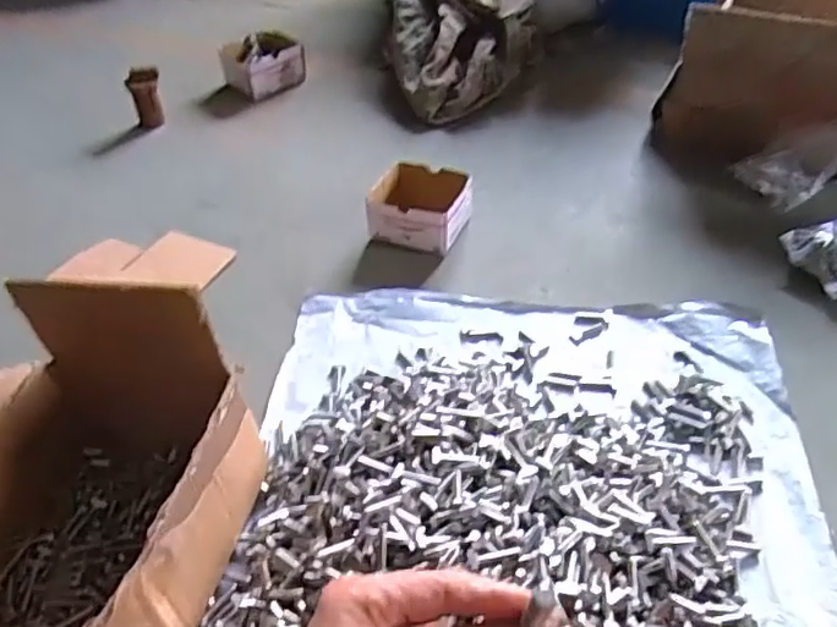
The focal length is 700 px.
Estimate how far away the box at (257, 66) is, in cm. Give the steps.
Endpoints: (220, 64), (306, 65)
Actual size ≈ 20.4 cm
Apparent size = √((306 − 220)² + (65 − 64)²) = 86 px
Depth = focal length × actual size ÷ apparent size = 700 × 20.4 ÷ 86 = 166.0 cm
